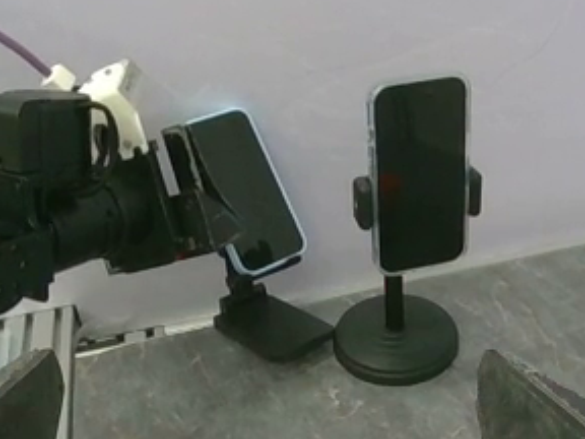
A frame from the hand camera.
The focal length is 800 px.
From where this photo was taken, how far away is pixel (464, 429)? It's roughly 62.8cm from the lens.
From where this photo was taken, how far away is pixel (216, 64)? It's roughly 72.7cm from the lens.
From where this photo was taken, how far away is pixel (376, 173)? It's roughly 57.4cm from the lens.
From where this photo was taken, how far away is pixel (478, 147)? It's roughly 82.7cm from the lens.
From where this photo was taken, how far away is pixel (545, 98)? It's roughly 81.4cm from the lens.
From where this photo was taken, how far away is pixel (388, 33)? It's roughly 74.5cm from the lens.
